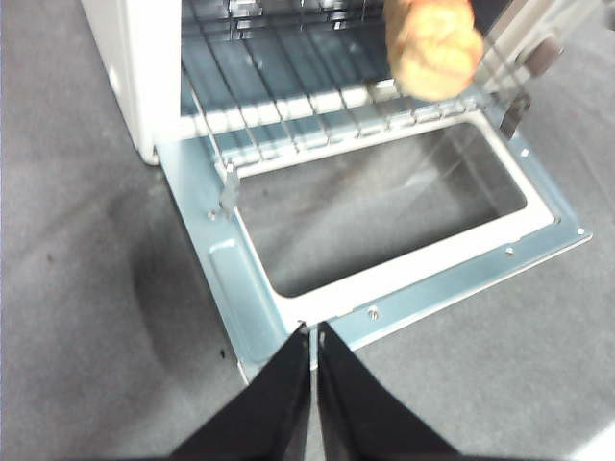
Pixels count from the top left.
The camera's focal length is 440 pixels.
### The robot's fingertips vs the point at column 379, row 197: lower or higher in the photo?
lower

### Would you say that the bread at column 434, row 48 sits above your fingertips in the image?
yes

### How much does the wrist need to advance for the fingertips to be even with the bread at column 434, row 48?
20 centimeters

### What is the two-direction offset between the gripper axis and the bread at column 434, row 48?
8 centimeters right, then 8 centimeters up

